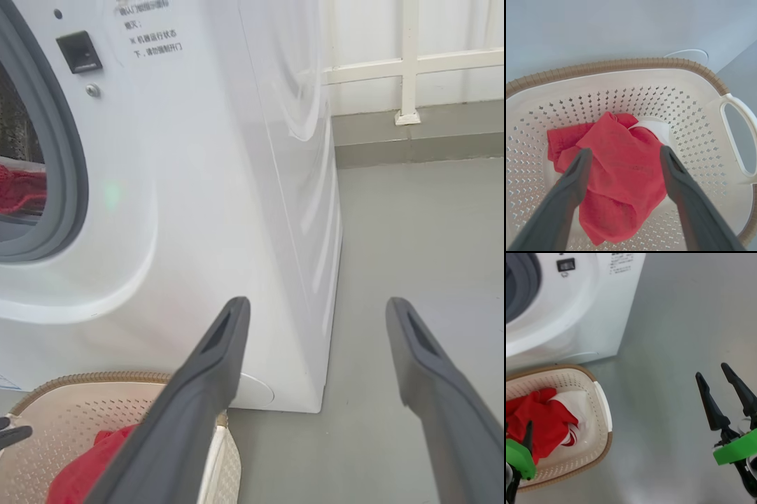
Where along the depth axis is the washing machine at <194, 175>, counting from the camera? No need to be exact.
0.23 m
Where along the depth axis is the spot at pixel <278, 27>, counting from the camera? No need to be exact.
0.26 m
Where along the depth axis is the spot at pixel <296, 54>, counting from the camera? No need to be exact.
0.32 m
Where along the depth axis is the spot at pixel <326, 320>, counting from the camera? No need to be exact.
0.47 m
